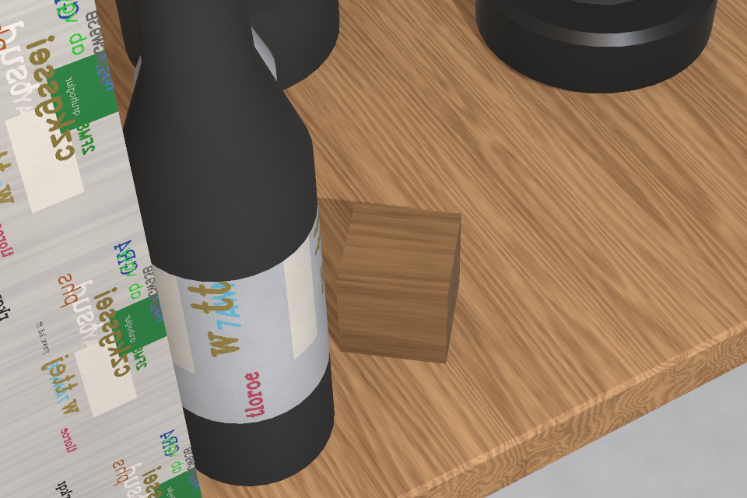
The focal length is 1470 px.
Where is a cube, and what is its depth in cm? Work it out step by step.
Location: (399, 282)
Edge pixels: (389, 356), (406, 208)
Apparent span = √((406 - 389)² + (356 - 208)²) = 149 px
Real span ≈ 5.7 cm
Depth = focal length · real span / apparent span = 1470 · 5.7 / 149 = 56.2 cm
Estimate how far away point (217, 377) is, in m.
0.478
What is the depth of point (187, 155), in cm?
41.1
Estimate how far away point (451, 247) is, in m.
0.545
